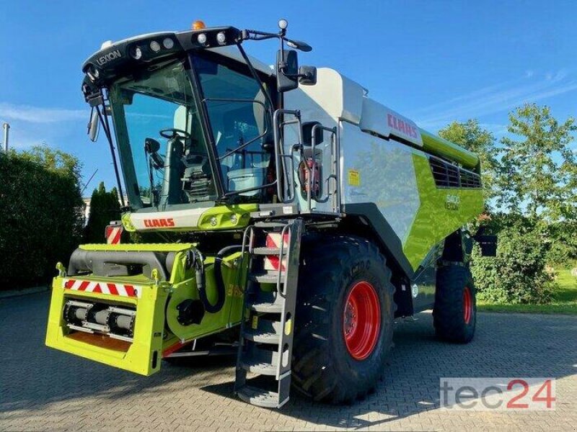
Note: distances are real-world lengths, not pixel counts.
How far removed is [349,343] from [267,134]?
6.99ft

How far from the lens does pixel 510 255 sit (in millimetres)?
12898

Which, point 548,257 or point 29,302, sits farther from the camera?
point 548,257

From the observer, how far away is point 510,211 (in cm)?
1658

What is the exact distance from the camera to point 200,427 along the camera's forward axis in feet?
11.4

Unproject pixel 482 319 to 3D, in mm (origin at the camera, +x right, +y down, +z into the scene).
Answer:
(4089, 2186, 9672)

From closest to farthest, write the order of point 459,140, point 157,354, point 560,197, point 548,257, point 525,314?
point 157,354 < point 525,314 < point 548,257 < point 560,197 < point 459,140

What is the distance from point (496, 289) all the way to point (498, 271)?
19.4 inches

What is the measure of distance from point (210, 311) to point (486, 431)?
2.29 meters

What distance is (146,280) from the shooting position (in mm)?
3791

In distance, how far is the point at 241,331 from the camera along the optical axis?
372 cm

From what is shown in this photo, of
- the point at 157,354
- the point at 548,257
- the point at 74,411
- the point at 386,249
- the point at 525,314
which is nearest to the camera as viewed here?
the point at 157,354

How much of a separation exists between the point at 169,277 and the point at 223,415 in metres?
1.21

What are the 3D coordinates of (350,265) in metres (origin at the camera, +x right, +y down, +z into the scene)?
(0.54, 0.43, 4.03)

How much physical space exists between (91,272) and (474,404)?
149 inches

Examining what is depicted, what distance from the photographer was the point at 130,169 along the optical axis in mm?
4840

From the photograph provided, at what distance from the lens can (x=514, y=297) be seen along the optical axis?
12.7m

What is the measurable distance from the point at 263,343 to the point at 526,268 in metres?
11.5

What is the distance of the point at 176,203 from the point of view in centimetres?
442

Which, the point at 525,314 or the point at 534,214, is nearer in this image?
the point at 525,314

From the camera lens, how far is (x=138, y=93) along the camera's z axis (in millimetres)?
4457

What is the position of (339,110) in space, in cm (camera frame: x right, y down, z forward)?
(52, -108, 467)

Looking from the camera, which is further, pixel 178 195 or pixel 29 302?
pixel 29 302
